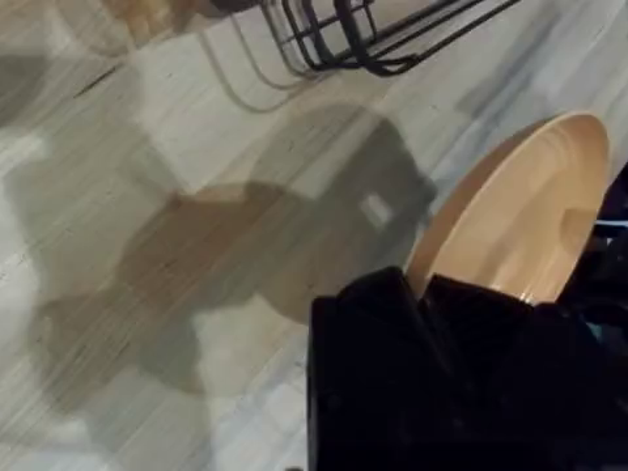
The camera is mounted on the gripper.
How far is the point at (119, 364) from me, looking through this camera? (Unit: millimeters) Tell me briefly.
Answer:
The camera sees the point at (119, 364) at a depth of 310 millimeters.
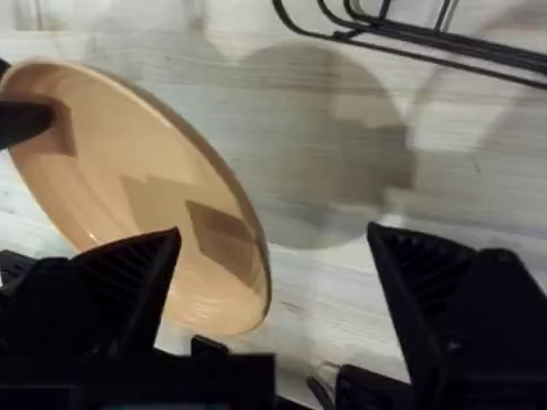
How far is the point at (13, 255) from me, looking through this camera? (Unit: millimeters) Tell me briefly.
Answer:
The camera sees the point at (13, 255) at a depth of 579 millimeters.
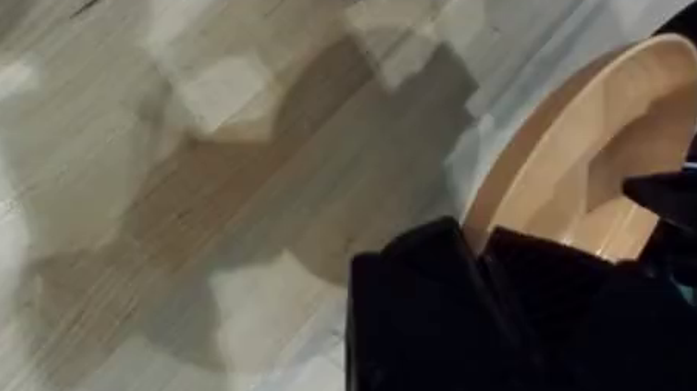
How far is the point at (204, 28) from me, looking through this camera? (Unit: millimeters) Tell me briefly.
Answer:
The camera sees the point at (204, 28) at a depth of 314 millimeters.
